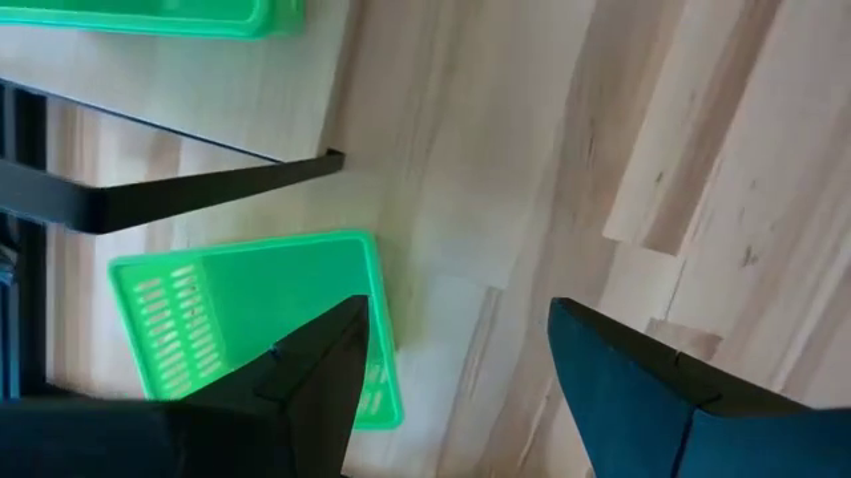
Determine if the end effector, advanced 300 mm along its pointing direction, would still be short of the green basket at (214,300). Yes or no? no
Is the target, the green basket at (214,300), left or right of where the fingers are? The green basket at (214,300)? left.
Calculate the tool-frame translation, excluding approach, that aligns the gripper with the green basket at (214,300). You'd move 157 mm to the left and 82 mm down.
